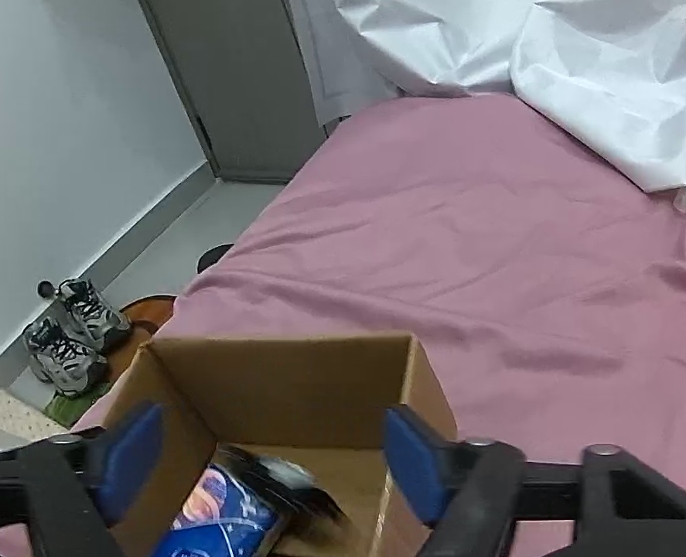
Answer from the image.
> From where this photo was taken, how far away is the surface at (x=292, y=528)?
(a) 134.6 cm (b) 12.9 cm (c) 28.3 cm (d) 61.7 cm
c
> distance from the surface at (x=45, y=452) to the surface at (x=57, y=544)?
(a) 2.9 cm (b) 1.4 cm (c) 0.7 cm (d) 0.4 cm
a
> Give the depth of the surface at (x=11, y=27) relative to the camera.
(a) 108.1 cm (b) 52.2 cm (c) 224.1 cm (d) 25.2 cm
a
